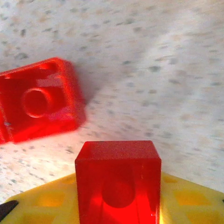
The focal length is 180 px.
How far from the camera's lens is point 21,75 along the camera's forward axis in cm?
7.9

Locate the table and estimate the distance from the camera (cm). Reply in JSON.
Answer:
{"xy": [190, 70], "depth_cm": 9.1}

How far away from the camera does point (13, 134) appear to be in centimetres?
8.1

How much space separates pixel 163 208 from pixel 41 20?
104mm

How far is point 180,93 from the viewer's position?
0.307 feet

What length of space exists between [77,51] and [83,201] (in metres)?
0.071

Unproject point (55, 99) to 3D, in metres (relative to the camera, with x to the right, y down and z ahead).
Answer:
(-0.024, -0.006, 0.080)

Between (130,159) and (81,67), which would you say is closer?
(130,159)

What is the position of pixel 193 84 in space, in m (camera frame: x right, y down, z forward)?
(0.042, -0.014, 0.092)

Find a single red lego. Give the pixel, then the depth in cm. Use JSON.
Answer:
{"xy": [118, 179], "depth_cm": 6.8}

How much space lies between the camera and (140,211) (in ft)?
0.228

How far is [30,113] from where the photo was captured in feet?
0.258

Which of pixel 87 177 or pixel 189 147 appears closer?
pixel 87 177

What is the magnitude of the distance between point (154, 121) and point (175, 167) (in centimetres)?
2.9

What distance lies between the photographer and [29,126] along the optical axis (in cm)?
8.2

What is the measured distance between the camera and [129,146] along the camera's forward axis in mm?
80

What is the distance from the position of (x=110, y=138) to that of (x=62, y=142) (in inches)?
1.07

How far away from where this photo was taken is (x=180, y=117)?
0.314 ft
